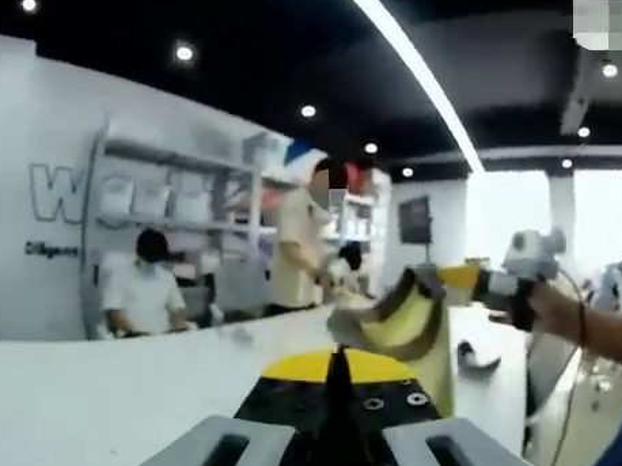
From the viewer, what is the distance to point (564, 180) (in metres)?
3.59

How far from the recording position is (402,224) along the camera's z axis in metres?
2.45

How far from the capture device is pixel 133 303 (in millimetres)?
1450

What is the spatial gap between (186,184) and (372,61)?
230.5cm

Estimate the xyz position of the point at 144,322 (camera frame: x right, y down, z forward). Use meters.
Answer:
(-0.998, 0.534, 1.459)

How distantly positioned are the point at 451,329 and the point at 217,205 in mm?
2709

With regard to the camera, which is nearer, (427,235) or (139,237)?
(139,237)

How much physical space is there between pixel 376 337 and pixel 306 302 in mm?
1383

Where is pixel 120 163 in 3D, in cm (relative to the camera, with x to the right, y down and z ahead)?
(-179.9, -62.1, 222.0)

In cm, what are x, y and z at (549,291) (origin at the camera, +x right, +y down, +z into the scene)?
(29.1, 7.6, 26.2)

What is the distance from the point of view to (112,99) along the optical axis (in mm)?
2063

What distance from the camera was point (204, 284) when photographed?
2358 mm

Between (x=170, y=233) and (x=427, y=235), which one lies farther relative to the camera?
(x=170, y=233)

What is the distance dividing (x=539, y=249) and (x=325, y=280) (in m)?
1.45

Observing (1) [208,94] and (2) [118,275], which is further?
(1) [208,94]

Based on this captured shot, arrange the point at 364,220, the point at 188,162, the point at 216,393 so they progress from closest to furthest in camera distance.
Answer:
the point at 216,393, the point at 188,162, the point at 364,220

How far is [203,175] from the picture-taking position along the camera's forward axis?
3.01 m

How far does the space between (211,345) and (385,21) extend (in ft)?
6.55

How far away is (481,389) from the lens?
0.64 metres

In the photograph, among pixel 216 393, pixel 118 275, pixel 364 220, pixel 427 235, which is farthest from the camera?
pixel 364 220

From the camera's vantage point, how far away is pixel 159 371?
2.325 feet

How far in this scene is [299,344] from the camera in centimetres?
110.5

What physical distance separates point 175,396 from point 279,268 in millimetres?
1127
